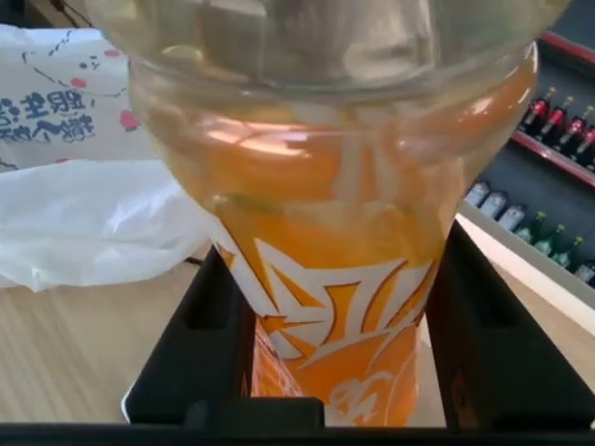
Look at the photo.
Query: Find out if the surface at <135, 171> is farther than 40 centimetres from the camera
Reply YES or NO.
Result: NO
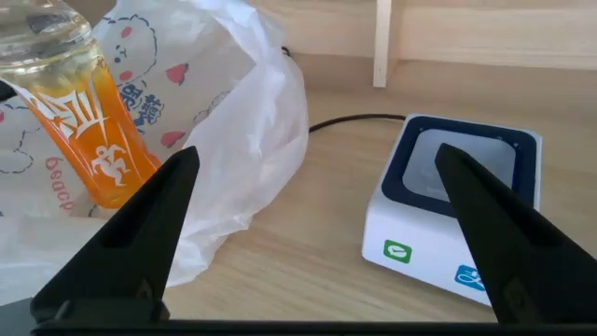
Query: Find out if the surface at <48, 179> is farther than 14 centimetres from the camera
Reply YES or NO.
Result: YES
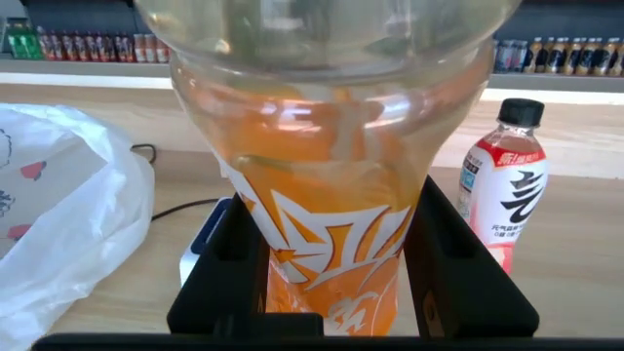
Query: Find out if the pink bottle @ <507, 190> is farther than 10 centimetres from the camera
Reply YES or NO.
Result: YES
